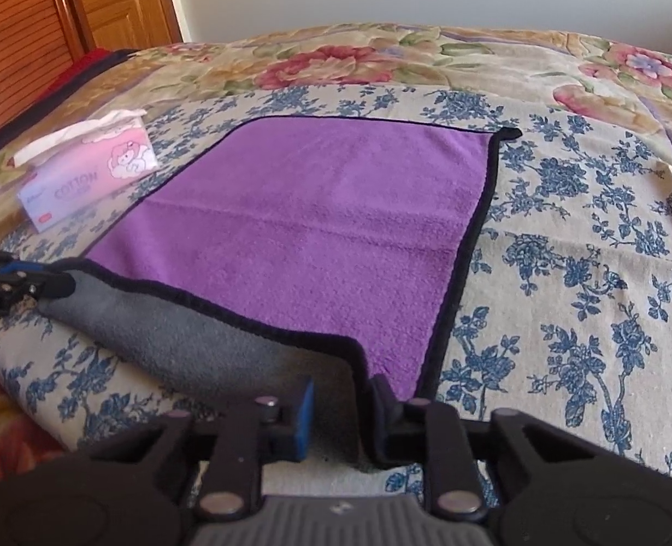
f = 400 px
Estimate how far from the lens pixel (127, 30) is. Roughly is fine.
The depth of pixel (127, 30) is 138 cm.
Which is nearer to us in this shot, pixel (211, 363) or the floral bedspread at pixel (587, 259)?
Looking at pixel (211, 363) and the floral bedspread at pixel (587, 259), what sits nearer the lens is pixel (211, 363).
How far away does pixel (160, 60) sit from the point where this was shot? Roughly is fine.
The distance from the camera to pixel (160, 60) is 82 cm.
